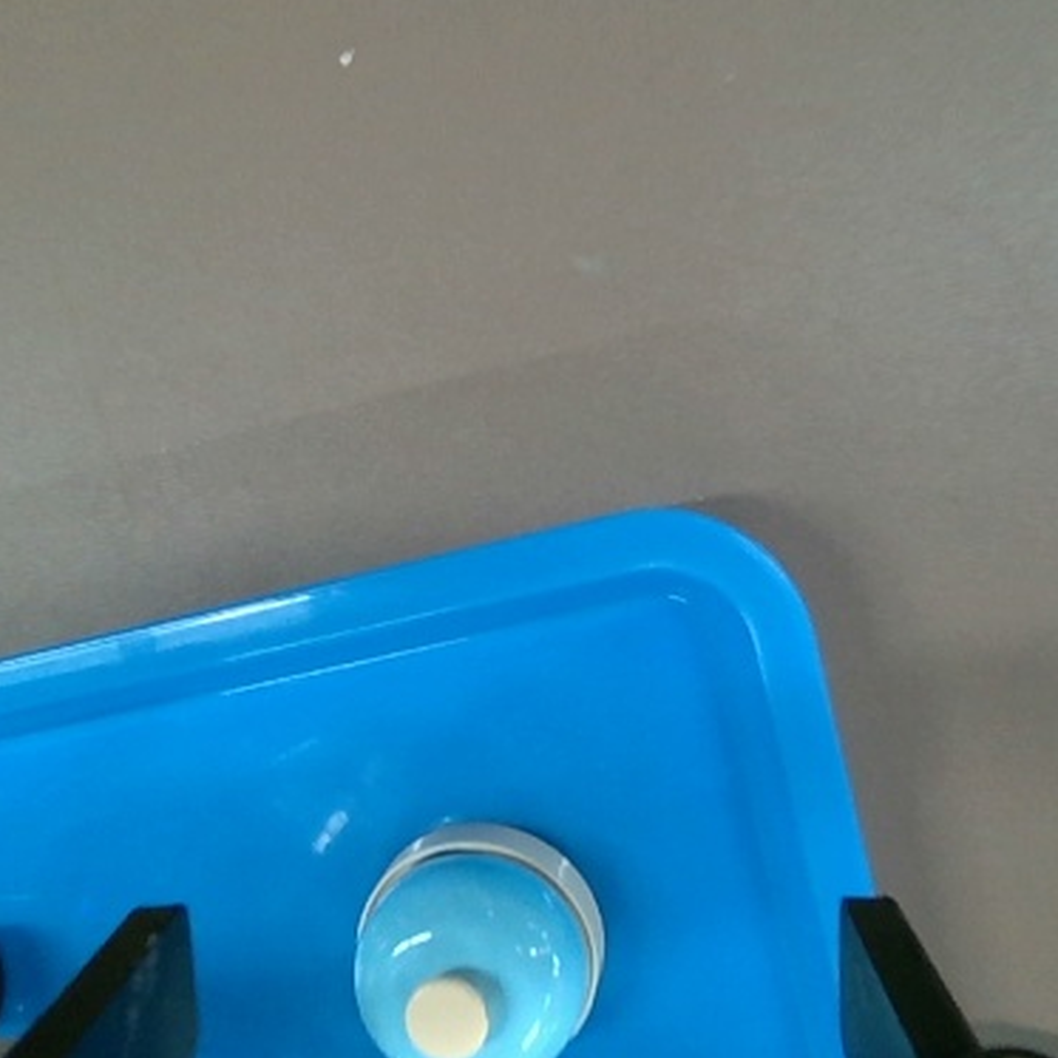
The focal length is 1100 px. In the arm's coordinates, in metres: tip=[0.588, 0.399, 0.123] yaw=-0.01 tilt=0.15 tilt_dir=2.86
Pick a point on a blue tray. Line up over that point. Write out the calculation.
Blue tray: pixel (602, 687)
Where the gripper would land: (611, 714)
Error right in the picture ≈ -0.002 m
Error up in the picture ≈ 0.007 m
Picture right, in the arm's axes = (cos(yaw), sin(yaw)) = (cos(-0.01), sin(-0.01)) = (1.000, -0.010)
Picture up, in the arm's axes = (-sin(yaw), cos(yaw)) = (0.010, 1.000)
Move = error right · picture right + error up · picture up = -0.002 · (1.000, -0.010) + 0.007 · (0.010, 1.000) = (-0.002, 0.007) m
Goal = tip + move = (0.588, 0.399) + (-0.002, 0.007) = (0.586, 0.406) m
Length of the move = √((-0.002)² + 0.007²) = 0.007 m
Lined up before moving (within 0.02 m)? 0.007 < 0.02, so yes
